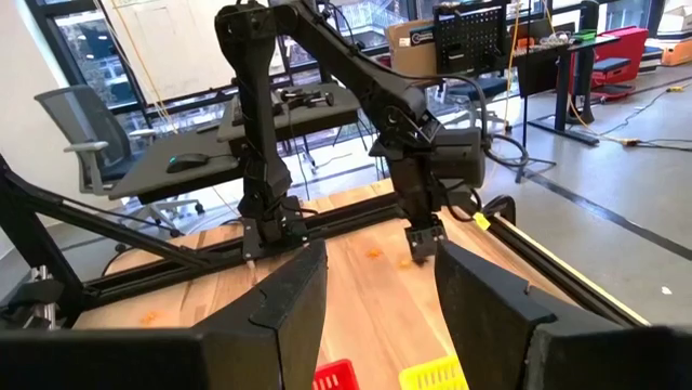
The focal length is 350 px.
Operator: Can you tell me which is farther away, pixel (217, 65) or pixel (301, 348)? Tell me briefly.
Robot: Measured from the camera, the farther of pixel (217, 65) and pixel (301, 348) is pixel (217, 65).
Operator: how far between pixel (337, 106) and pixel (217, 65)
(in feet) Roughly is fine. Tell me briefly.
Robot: Going straight from pixel (337, 106) to pixel (217, 65) covers 7 feet.
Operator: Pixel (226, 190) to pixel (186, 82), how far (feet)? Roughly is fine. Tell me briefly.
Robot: Between pixel (226, 190) and pixel (186, 82), the distance is 3 feet.
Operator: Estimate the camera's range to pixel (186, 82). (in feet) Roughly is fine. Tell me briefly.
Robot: The camera sees pixel (186, 82) at a depth of 9 feet.
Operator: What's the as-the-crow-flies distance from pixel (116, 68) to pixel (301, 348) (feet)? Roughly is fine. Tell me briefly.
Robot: The real-world distance between pixel (116, 68) and pixel (301, 348) is approximately 12 feet.
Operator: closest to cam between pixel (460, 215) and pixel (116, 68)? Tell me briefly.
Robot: Of pixel (460, 215) and pixel (116, 68), the lower depth value goes to pixel (460, 215).
